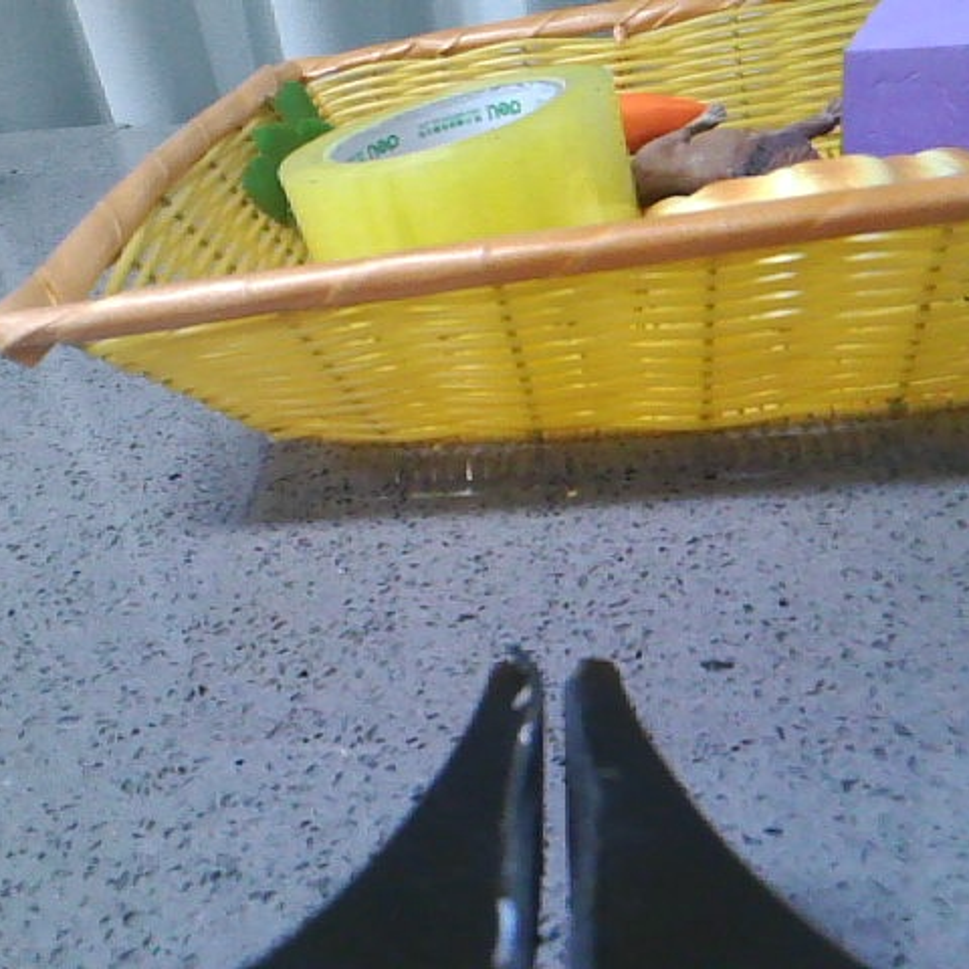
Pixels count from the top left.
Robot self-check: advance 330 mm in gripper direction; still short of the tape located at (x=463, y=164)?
nope
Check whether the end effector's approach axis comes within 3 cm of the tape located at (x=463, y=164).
nope
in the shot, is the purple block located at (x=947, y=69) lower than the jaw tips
Nope.
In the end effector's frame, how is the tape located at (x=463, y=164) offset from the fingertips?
Shift 0.020 m to the left, 0.052 m up and 0.194 m forward.
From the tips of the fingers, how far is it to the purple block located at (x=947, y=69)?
Around 0.290 m, I'd say.
